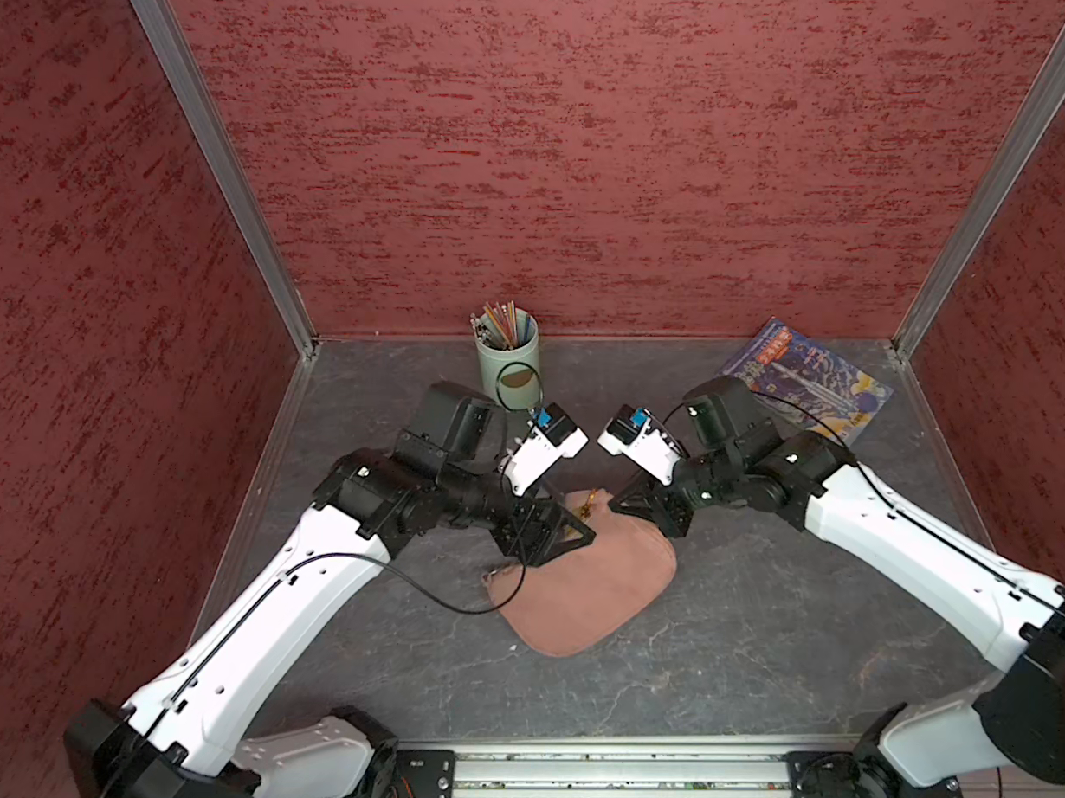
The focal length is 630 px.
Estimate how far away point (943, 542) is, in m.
0.487
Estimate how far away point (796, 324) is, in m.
1.234
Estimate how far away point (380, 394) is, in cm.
115.0
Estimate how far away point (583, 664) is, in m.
0.855
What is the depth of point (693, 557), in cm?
94.9
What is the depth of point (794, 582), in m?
0.928
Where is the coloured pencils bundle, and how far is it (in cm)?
(497, 320), 106.5 cm
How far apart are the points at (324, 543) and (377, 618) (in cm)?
47.7
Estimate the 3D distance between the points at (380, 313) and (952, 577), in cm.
104.3
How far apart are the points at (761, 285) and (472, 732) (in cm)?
87.9
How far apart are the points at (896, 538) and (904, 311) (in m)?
0.863
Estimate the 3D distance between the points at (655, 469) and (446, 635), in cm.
41.4
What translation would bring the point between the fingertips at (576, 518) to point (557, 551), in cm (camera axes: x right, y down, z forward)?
-1.9, 2.1, -6.2
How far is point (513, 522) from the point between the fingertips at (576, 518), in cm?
10.4
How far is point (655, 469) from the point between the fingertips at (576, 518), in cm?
10.5
